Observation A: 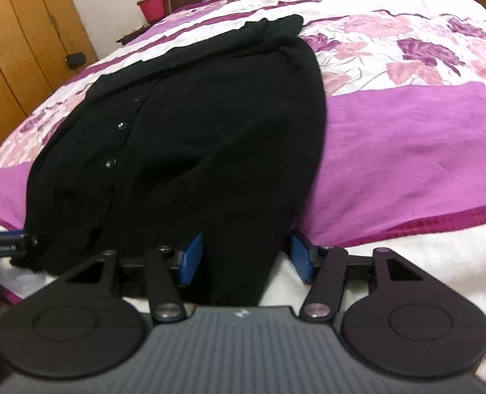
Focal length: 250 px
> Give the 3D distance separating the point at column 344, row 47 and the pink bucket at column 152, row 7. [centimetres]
222.1 centimeters
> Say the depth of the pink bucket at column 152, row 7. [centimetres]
165.0 centimeters
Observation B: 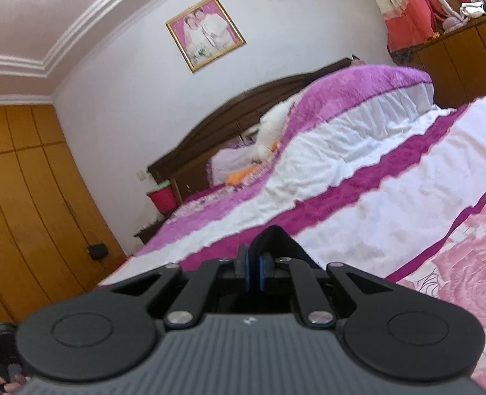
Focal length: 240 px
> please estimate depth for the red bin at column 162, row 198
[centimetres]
209.0 centimeters
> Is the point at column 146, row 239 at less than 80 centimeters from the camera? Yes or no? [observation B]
no
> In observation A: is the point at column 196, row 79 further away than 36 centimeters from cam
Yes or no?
no
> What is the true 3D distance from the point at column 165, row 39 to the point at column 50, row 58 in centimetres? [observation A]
198.4 centimeters
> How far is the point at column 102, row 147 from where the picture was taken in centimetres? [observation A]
25.2 centimeters
